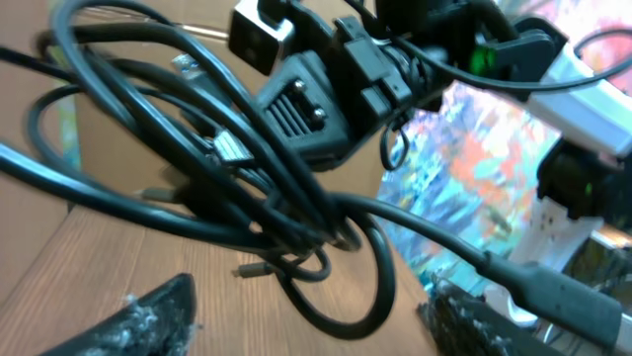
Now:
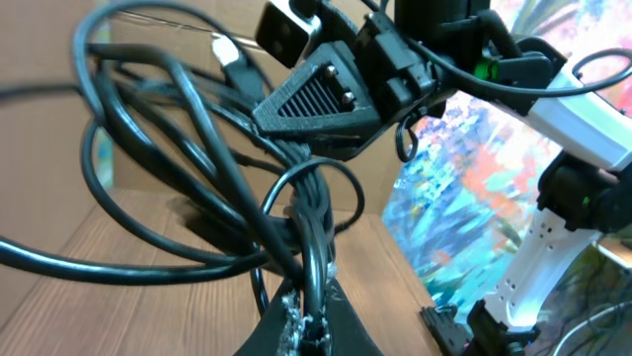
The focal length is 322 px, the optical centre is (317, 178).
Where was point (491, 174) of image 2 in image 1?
[477, 162]
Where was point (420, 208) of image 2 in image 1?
[409, 200]
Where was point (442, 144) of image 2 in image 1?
[429, 134]
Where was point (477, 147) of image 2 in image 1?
[463, 136]
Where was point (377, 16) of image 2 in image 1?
moved
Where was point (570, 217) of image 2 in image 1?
[572, 205]
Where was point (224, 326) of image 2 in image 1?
[213, 342]
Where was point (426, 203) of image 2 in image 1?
[414, 194]
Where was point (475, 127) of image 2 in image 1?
[461, 115]
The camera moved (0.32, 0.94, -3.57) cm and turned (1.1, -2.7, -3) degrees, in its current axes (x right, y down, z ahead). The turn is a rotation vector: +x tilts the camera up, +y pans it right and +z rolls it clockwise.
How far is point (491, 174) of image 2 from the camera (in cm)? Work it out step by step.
In image 1: (477, 162)
Lens distortion: small
Without the rotation = (477, 162) rotated by (-1.1, 2.7, 3) degrees = (497, 177)
Parallax in x = 497 - 491 = 6 px, too small to triangulate
Depth ≈ 112.0 cm
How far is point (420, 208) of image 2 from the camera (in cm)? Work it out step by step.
In image 1: (409, 200)
Lens distortion: small
Without the rotation = (409, 200) rotated by (-1.1, 2.7, 3) degrees = (424, 212)
Parallax in x = 424 - 420 = 4 px, too small to triangulate
Depth ≈ 113.4 cm
